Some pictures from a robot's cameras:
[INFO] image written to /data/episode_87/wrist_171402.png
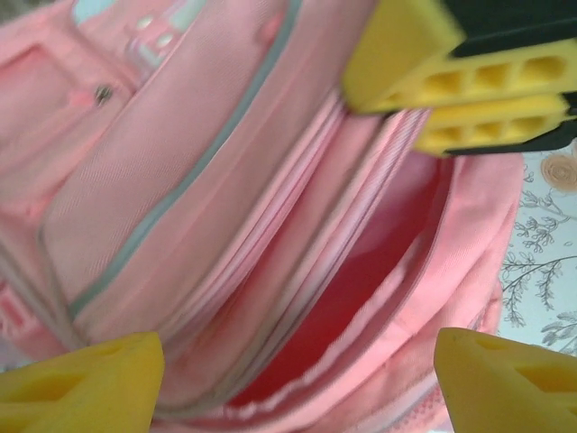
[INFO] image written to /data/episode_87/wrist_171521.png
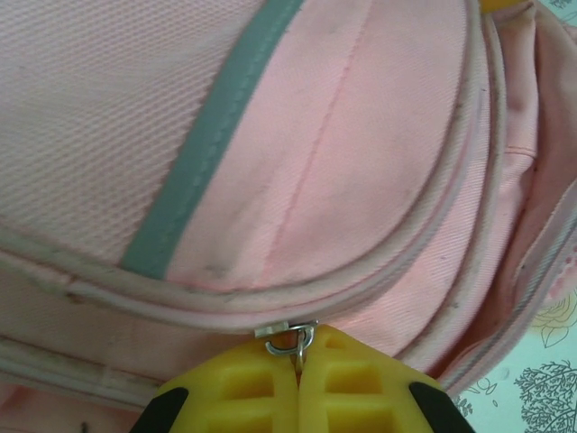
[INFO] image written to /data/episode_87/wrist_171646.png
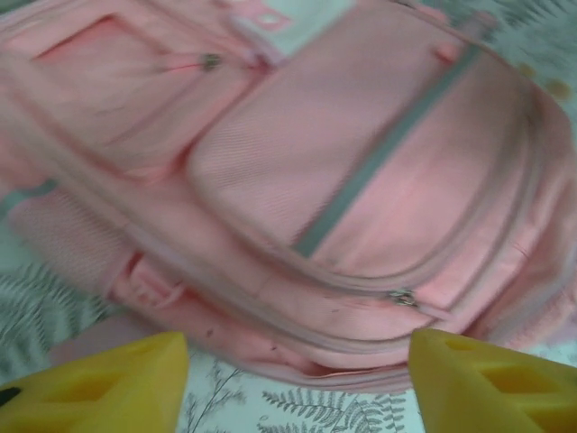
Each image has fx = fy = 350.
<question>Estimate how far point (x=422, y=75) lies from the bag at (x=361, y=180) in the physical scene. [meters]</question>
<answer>0.100 m.</answer>
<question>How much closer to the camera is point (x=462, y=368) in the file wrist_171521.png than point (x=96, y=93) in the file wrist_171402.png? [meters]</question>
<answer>0.142 m.</answer>
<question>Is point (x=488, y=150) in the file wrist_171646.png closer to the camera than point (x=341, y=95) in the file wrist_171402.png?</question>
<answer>No.</answer>
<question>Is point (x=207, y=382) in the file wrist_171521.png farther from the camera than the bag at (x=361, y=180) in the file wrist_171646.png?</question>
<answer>No.</answer>
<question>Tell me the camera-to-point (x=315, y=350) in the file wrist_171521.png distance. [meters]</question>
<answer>0.077 m.</answer>
